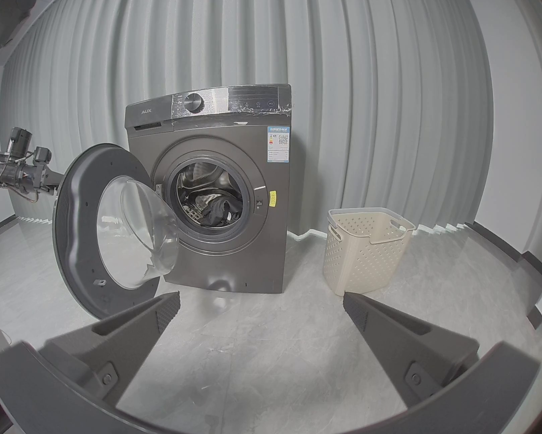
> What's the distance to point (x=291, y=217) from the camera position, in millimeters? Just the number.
1197
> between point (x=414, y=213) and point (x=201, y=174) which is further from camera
point (x=414, y=213)
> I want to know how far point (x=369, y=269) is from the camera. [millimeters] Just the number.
704
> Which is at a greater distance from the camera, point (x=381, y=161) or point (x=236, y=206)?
point (x=381, y=161)
